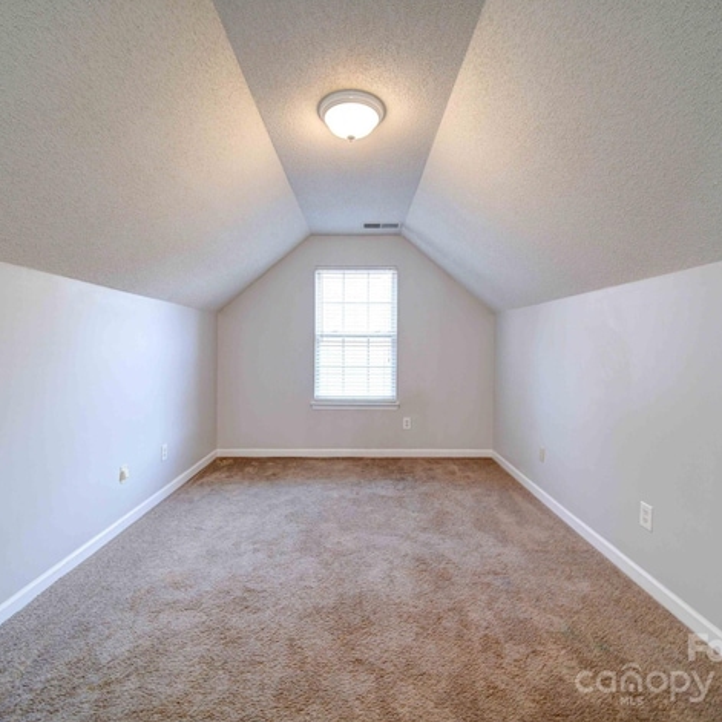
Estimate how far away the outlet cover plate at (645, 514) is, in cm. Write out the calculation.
Endpoints: (645, 502), (645, 530)
Physical size: about 14.4 cm
Apparent size = 530 - 502 = 28 px
Focal length: about 380 px
Distance = focal length * physical size / apparent size = 380 * 14.4 / 28 = 195.4 cm
